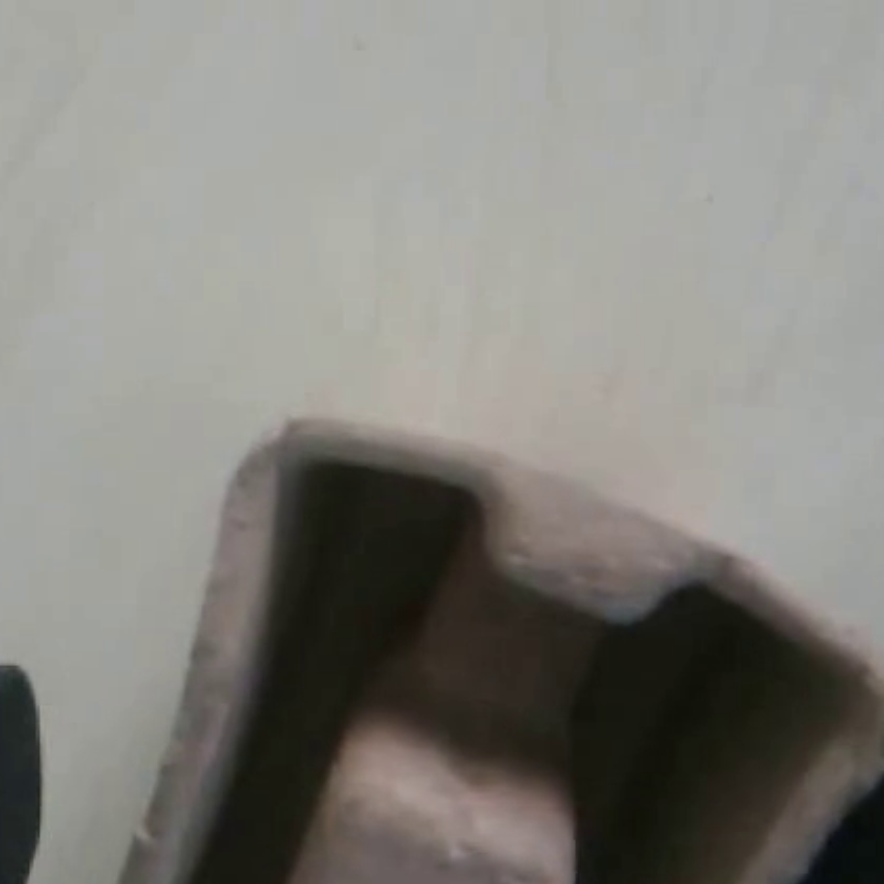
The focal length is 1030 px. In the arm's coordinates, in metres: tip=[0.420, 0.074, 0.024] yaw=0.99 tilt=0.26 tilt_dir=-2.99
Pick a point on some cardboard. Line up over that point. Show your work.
Cardboard: pixel (448, 696)
Spot straight below the gripper: (396, 735)
Offset right in the picture ≈ 0.005 m
Offset up in the picture ≈ 0.005 m
Picture right, in the arm's axes = (cos(yaw), sin(yaw)) = (cos(0.99), sin(0.99)) = (0.549, 0.836)
Picture up, in the arm's axes = (-sin(yaw), cos(yaw)) = (-0.836, 0.549)
Move = offset right · picture right + offset up · picture up = 0.005 · (0.549, 0.836) + 0.005 · (-0.836, 0.549) = (-0.001, 0.007) m
Goal = tip + move = (0.420, 0.074) + (-0.001, 0.007) = (0.419, 0.081) m
Distance to move = √((-0.001)² + 0.007²) = 0.007 m
Lined up before moving (within 0.02 m)? 0.007 < 0.02, so yes
